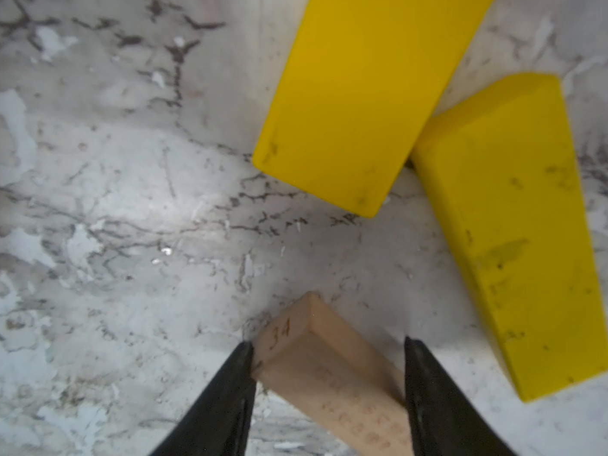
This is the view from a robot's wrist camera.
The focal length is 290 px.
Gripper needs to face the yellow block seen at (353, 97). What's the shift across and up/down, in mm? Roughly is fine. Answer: right 5, up 79
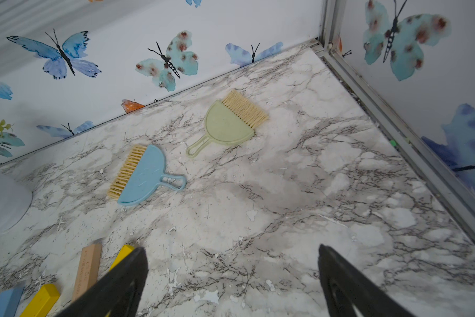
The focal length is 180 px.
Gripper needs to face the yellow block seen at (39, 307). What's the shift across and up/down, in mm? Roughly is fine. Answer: left 281, down 214
